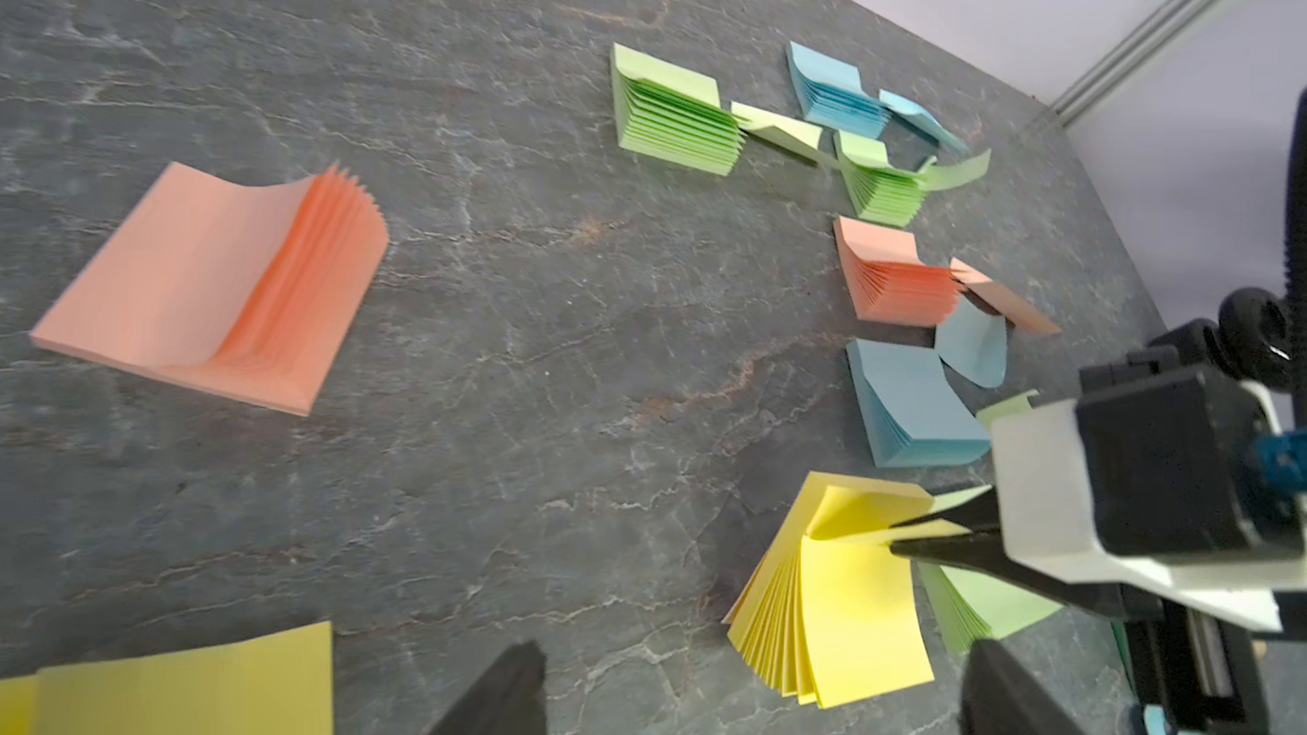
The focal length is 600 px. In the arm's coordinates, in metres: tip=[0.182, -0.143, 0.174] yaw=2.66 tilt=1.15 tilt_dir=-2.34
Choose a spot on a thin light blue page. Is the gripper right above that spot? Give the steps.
Thin light blue page: pixel (975, 332)
Where the gripper would land: (496, 728)
Offset right in the picture ≈ 0.308 m
Offset up in the picture ≈ 0.256 m
Picture right, in the arm's axes = (cos(yaw), sin(yaw)) = (cos(2.66), sin(2.66)) = (-0.886, 0.463)
Picture up, in the arm's axes = (-sin(yaw), cos(yaw)) = (-0.463, -0.886)
Move = offset right × picture right + offset up × picture up = 0.308 × (-0.886, 0.463) + 0.256 × (-0.463, -0.886) = (-0.391, -0.084) m
New position = tip + move = (0.182, -0.143) + (-0.391, -0.084) = (-0.209, -0.227) m
Distance to move = √((-0.391)² + (-0.084)²) = 0.400 m
Lined up (within 0.02 m)? 0.400 ≥ 0.02, so no
